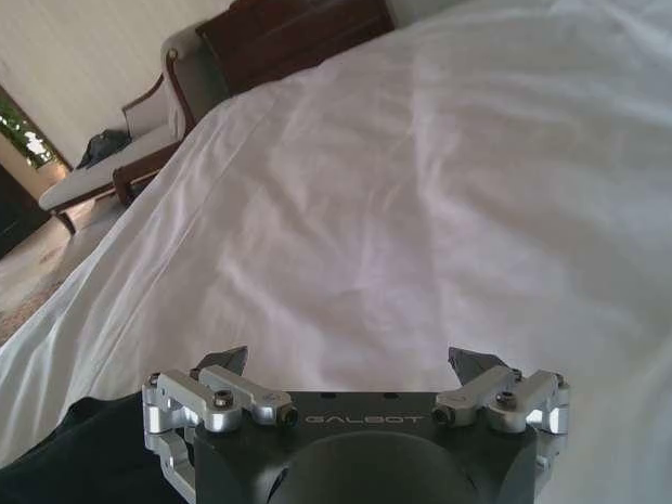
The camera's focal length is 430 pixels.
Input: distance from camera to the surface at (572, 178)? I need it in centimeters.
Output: 39.6 cm
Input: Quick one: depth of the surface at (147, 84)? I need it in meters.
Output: 3.481 m
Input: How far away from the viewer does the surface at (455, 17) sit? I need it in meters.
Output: 1.069 m
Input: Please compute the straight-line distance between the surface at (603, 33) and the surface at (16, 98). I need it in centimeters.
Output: 459.8 cm
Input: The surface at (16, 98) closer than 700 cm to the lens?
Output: yes
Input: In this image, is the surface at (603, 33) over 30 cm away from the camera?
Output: yes
